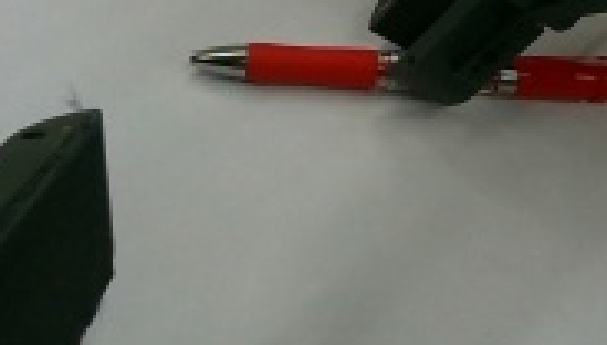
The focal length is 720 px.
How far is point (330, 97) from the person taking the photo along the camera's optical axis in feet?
0.70

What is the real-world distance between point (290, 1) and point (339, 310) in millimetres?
111

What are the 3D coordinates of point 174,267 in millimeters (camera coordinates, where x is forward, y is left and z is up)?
(174, 31, -22)

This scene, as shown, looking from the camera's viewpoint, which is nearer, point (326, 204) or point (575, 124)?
point (326, 204)

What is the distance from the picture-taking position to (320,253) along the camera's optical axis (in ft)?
0.59

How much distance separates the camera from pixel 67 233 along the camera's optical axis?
85 millimetres

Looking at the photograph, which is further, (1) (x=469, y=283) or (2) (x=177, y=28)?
(2) (x=177, y=28)

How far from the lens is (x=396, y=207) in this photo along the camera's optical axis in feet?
0.63

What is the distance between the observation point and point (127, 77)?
0.21 metres

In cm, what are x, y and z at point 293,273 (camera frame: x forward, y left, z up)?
(17.7, 0.2, -2.4)

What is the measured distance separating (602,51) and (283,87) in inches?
4.44

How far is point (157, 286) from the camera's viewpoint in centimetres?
17.1

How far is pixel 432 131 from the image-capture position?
0.689 feet

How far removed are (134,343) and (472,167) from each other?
4.01 inches

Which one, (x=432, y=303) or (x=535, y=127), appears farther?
(x=535, y=127)

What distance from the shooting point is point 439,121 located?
0.21 metres

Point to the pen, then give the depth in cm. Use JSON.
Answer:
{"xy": [310, 61], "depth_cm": 20.8}

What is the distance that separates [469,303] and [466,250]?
0.01 metres
